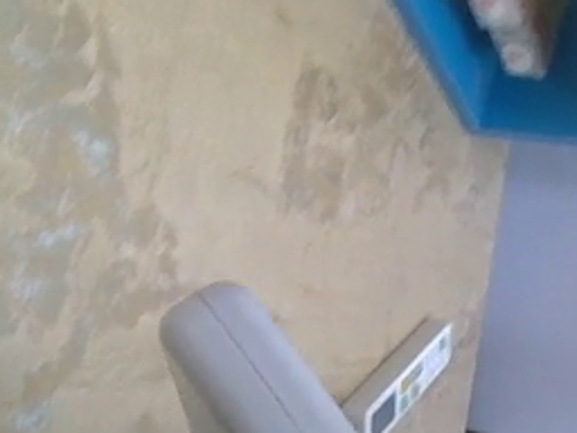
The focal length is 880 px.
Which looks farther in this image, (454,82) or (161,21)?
(454,82)

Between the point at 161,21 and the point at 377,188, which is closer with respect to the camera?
the point at 161,21

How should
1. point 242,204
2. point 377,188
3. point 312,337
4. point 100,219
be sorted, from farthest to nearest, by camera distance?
point 377,188 > point 312,337 > point 242,204 > point 100,219

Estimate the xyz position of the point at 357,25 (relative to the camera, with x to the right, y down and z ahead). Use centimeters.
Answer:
(3.9, -10.5, 50.7)

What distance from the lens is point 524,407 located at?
822mm

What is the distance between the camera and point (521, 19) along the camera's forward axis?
55.2 cm

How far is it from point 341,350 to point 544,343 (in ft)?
1.107

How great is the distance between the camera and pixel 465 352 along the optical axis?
779 mm

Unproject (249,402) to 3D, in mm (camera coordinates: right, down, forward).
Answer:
(-6, 28, 130)

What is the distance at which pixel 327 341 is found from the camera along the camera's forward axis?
52.8cm

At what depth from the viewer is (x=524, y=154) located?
825 millimetres

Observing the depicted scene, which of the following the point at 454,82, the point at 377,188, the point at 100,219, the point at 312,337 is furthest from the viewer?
the point at 454,82

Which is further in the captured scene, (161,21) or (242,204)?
(242,204)

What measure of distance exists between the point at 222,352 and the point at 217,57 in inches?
10.94

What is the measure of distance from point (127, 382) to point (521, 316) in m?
0.538

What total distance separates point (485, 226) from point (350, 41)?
321mm

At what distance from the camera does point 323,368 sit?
53.0 centimetres

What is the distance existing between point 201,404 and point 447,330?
543mm

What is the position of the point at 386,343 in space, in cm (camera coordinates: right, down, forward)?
(6.9, 9.0, 61.0)

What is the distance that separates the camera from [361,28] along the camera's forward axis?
51.3 centimetres

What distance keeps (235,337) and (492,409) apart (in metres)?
0.753

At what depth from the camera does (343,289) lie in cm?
53.8

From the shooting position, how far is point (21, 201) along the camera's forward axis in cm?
30.8
